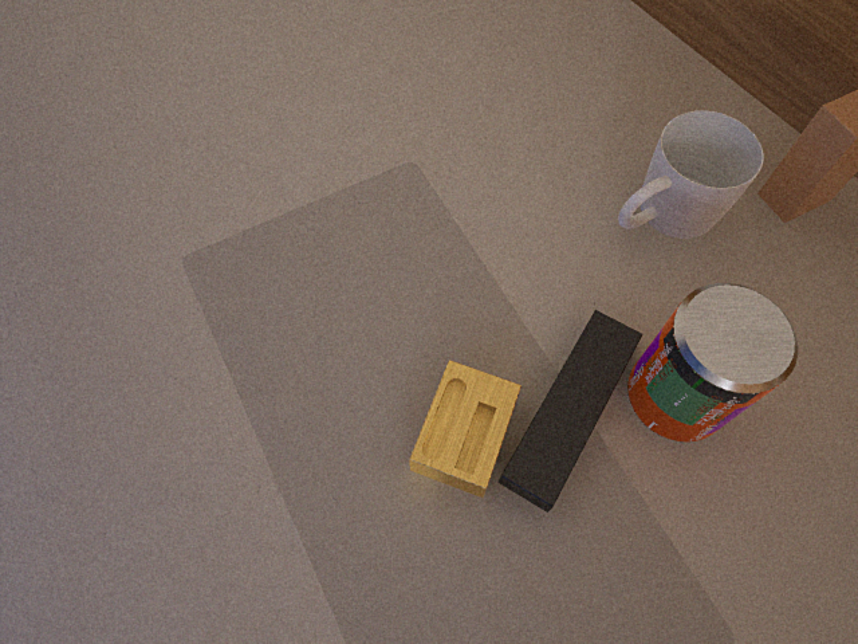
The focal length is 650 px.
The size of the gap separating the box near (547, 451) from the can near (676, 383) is 0.6 cm.
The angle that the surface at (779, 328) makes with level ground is 0°.
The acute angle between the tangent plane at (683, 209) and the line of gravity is 4°.
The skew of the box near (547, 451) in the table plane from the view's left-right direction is 58°.
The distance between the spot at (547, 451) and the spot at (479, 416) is 5.3 cm.
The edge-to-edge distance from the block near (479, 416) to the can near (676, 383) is 8.3 cm.
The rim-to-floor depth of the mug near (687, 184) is 7.0 cm.
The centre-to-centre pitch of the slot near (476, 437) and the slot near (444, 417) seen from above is 2.5 cm.
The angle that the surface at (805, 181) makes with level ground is 90°.
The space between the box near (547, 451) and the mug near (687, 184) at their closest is 7.6 cm.
